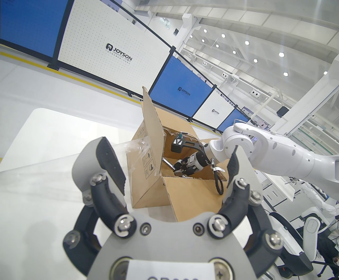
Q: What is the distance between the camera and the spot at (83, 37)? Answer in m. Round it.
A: 1.58m.
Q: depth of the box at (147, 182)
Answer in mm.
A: 329mm.
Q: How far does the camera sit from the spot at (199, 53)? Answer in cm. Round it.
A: 648cm.
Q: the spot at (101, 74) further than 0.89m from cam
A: Yes.
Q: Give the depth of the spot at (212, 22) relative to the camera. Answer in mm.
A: 5817mm.
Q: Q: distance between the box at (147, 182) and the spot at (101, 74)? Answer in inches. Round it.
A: 89in.
